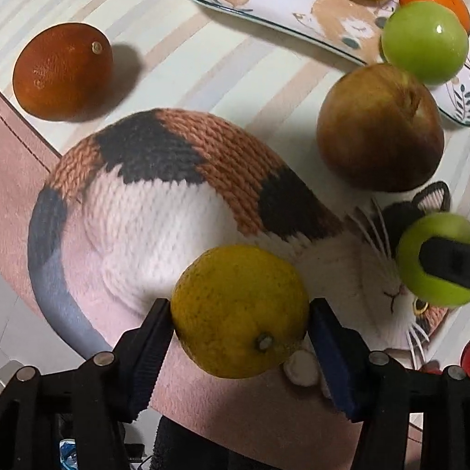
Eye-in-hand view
> Across the image, toward the dark orange at pixel (62, 71), which way does the yellow-green citrus need to go? Left or right?
Left
> quick one: in the image, would the yellow-green citrus go down or up to get to the dark orange at pixel (62, 71)?
Up
> Considering the gripper fingers open to 3 cm, is the yellow-green citrus narrow enough to fit between them? True or false?
False
